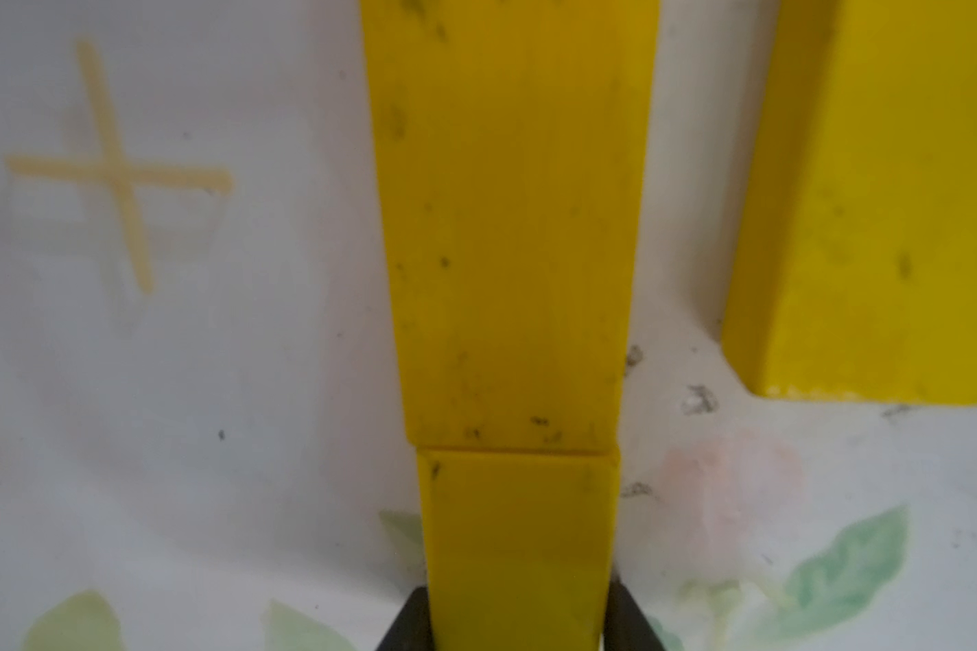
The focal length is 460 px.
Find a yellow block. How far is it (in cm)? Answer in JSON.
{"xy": [517, 513], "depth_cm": 6.9}
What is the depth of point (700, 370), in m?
0.074
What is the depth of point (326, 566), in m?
0.097
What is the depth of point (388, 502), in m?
0.089
